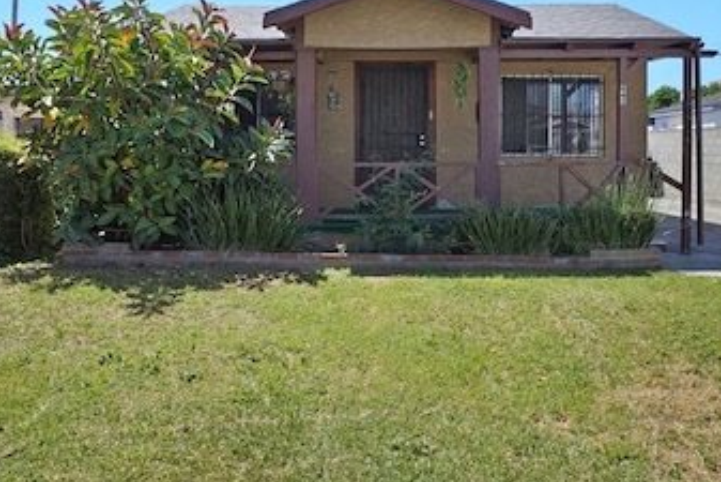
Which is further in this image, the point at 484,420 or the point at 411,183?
the point at 411,183

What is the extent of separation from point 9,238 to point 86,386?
467 centimetres

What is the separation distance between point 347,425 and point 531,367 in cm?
145

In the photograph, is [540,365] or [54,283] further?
[54,283]

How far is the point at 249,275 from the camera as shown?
7.00 metres

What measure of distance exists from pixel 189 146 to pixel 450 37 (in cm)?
386

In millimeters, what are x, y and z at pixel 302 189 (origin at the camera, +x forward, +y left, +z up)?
(9155, 768, 731)

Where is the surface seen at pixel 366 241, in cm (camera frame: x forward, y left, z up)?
(795, -9, 3)

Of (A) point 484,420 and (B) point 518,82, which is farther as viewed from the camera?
(B) point 518,82

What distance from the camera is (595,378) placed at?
14.6ft

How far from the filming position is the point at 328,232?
9.25 m

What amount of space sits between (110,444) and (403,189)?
552 centimetres

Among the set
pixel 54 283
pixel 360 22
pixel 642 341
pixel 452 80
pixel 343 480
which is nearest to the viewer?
pixel 343 480

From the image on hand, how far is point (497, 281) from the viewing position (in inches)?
262

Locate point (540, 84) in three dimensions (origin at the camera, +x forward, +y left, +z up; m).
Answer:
(11.35, -3.16, 2.75)

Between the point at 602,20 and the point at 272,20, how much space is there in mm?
6118

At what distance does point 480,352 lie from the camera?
4.88 meters

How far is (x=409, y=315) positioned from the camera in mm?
5657

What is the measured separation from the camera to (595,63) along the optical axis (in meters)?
11.1

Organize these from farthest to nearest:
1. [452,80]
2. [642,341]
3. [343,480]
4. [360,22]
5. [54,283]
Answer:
[452,80] → [360,22] → [54,283] → [642,341] → [343,480]

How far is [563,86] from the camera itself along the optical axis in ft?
37.3

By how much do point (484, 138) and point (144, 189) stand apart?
433cm

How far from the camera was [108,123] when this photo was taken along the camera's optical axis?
733 centimetres
